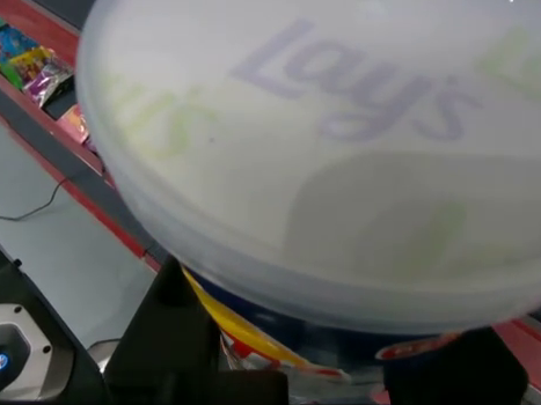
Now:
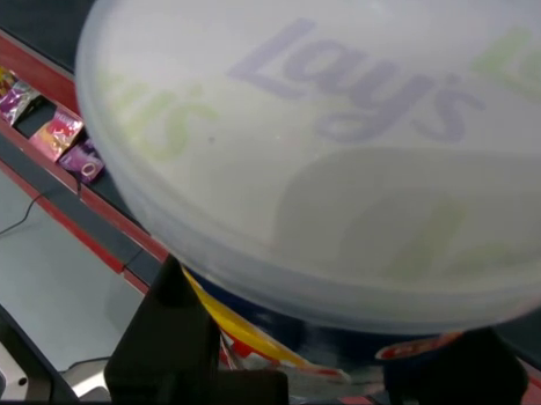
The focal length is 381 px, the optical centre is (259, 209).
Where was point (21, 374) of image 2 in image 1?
[45, 342]
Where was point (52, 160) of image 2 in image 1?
[79, 142]
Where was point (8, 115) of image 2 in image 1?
[37, 97]
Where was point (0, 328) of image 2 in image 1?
[26, 296]
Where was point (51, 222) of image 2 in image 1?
[76, 206]
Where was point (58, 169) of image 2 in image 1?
[84, 151]
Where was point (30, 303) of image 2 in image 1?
[54, 284]
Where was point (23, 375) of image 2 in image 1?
[47, 343]
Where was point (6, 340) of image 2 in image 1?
[31, 309]
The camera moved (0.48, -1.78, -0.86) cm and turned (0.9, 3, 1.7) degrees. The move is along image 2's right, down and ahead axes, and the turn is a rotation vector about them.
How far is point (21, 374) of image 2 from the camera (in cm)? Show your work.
Match in image 1: (45, 342)
Lens distortion: small
Without the rotation = (45, 342) rotated by (-0.9, -3, -1.7) degrees = (21, 360)
Parallax in y = 360 − 374 = -14 px
Pixels from centre = 360 − 209 = 151 px
Depth = (focal length × move down − pixels from centre × move ahead) ÷ parallax = (381 × (-1.78) − 151 × (-0.86)) ÷ (-14) = (-678.18 − (-129.86)) ÷ (-14) = -548.32 ÷ (-14) = 39.2 cm
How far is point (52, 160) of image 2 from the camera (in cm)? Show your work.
Match in image 1: (79, 142)
Lens distortion: small
Without the rotation = (79, 142) rotated by (-0.9, -3, -1.7) degrees = (53, 152)
Parallax in y = 152 − 160 = -8 px, too small to triangulate
Depth by eye ≈ 89.4 cm
